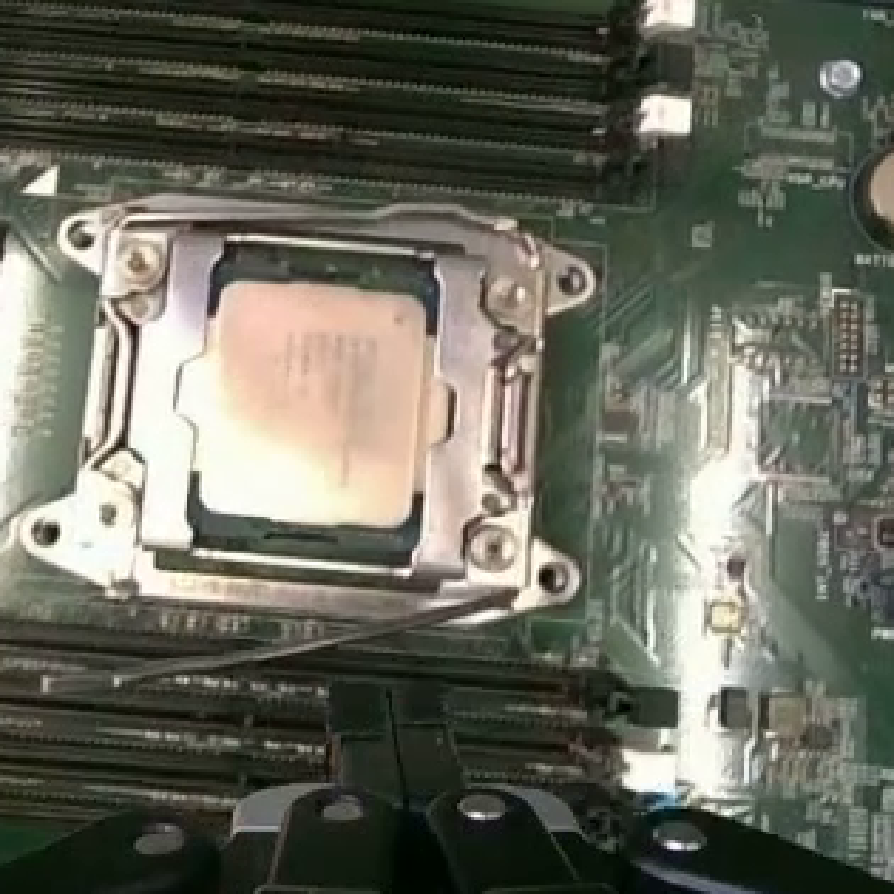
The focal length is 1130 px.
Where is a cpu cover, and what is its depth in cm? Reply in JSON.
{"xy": [472, 384], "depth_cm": 20.6}
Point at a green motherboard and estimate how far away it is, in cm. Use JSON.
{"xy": [776, 464], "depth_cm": 21.2}
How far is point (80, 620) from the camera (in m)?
0.205
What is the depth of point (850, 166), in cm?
22.1
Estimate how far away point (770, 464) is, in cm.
21.2
